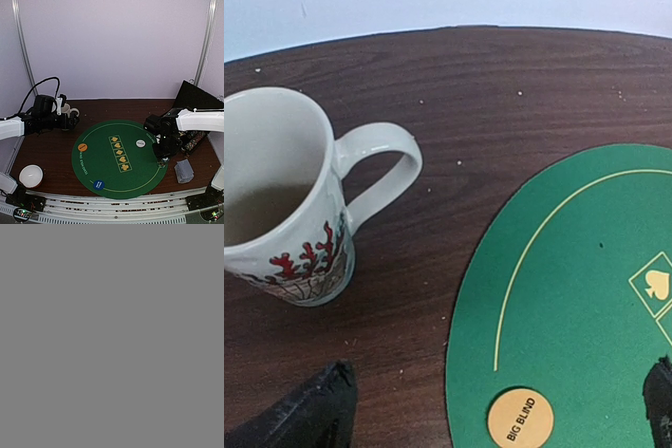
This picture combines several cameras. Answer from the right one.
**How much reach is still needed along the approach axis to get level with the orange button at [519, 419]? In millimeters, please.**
about 75 millimeters

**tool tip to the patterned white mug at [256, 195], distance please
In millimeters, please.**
about 196 millimeters

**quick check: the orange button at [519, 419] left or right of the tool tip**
right

